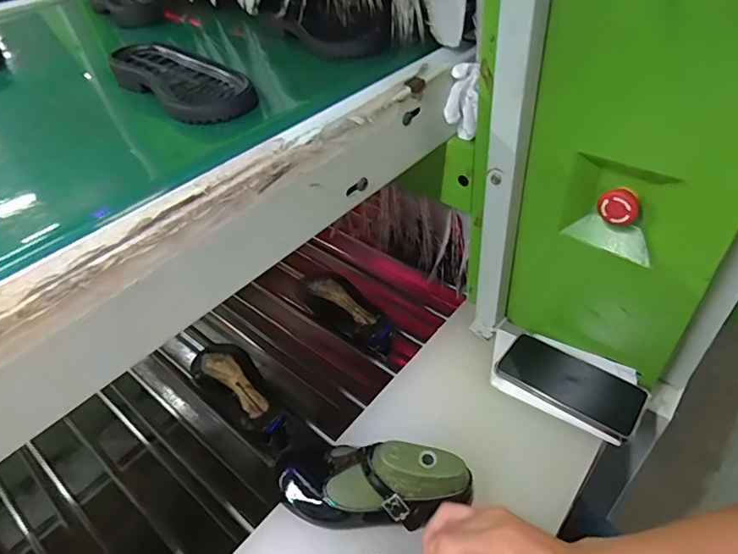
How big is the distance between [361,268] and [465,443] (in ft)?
1.130

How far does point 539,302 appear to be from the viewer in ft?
2.109

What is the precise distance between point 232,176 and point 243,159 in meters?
0.027

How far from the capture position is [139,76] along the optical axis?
1.625ft

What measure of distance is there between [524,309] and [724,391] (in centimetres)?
107.9

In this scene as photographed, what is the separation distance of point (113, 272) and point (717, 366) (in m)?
1.573

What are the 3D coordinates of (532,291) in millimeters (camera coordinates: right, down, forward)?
(226, 20, 641)

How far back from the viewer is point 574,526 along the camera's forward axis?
0.627 m

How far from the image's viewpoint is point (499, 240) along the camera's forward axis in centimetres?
54.4

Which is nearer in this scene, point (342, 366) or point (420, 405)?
point (420, 405)

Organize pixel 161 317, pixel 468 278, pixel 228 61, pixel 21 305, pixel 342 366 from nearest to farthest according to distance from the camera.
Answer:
pixel 21 305
pixel 161 317
pixel 468 278
pixel 228 61
pixel 342 366

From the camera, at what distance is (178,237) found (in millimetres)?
327

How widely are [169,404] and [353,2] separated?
747 mm

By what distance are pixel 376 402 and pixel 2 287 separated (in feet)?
1.418

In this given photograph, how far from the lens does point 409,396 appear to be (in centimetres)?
61.7

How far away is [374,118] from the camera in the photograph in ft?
1.389

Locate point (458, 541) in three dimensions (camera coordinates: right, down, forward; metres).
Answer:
(0.064, 0.187, 0.333)

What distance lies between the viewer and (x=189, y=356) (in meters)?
1.069

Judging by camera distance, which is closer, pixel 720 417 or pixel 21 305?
pixel 21 305

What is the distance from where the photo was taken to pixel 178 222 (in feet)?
1.072

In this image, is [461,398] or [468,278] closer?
[461,398]

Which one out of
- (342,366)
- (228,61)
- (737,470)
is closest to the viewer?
(228,61)

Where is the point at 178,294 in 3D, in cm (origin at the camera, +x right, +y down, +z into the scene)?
(-14.3, 1.3, 36.9)
